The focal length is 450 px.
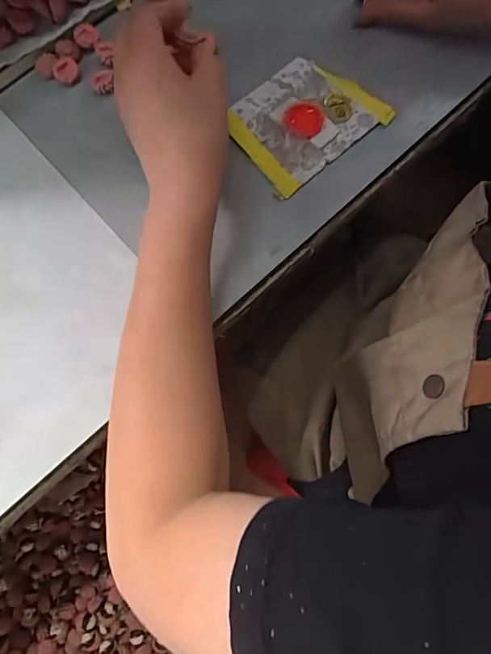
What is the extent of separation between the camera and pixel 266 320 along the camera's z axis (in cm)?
46.2

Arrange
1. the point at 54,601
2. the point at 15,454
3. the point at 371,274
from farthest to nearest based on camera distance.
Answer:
the point at 54,601 → the point at 371,274 → the point at 15,454

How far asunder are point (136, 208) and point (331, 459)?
277 mm

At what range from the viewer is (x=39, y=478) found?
11.86 inches

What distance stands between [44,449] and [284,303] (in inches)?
10.19

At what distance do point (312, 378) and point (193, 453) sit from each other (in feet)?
0.72

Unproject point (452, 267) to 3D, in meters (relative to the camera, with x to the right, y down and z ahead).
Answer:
(0.134, -0.038, 0.291)

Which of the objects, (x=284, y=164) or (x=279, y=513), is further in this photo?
(x=284, y=164)

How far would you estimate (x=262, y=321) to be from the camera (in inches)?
18.19

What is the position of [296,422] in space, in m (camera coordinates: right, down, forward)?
(0.050, 0.093, 0.437)

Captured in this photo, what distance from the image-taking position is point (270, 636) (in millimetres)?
159

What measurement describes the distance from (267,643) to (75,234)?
295 mm

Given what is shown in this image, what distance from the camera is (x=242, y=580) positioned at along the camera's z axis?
174 millimetres

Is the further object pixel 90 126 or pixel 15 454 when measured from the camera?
pixel 90 126

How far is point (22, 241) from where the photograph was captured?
1.138 ft

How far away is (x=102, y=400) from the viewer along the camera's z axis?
1.028 feet

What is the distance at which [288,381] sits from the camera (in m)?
0.44

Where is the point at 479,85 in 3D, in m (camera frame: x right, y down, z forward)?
(0.192, -0.199, 0.370)

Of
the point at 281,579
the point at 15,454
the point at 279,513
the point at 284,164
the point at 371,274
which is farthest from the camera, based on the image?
the point at 371,274

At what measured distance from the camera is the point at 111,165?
1.188 feet

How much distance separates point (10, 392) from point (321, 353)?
0.855 ft

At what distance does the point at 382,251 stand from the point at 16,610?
0.57 m

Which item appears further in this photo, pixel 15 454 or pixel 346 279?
pixel 346 279
